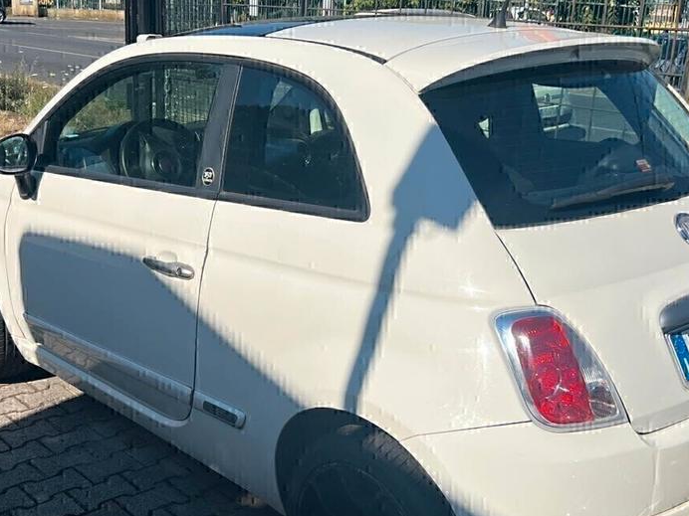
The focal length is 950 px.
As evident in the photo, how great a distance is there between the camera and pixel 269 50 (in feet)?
10.3

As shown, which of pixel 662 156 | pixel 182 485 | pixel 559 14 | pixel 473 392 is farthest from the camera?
pixel 559 14

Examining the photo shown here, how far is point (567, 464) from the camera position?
2.33 m

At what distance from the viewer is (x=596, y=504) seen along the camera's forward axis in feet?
7.78

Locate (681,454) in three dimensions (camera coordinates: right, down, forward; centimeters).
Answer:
(85, 50, 249)

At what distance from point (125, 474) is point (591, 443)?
82.9 inches

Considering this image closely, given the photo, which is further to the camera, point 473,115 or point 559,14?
point 559,14

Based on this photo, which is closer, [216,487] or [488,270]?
[488,270]

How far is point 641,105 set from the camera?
318cm

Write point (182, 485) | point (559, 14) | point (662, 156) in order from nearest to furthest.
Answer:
1. point (662, 156)
2. point (182, 485)
3. point (559, 14)

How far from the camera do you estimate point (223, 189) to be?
3.11 metres

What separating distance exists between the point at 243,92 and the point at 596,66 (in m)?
1.14

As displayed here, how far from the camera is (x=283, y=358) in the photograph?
9.29 ft

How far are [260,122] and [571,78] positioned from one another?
99 centimetres

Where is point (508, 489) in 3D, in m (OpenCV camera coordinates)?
(0.40, 0.57, 2.36)

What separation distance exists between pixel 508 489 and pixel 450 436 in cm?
19

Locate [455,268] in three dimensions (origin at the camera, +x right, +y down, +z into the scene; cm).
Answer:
(28, 3, 247)

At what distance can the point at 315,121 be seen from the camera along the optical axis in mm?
2946

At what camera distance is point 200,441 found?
324 centimetres

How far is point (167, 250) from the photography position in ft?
10.6

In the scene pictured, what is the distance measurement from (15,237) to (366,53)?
193 centimetres

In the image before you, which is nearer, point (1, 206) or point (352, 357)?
point (352, 357)

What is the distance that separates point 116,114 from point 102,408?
140 cm
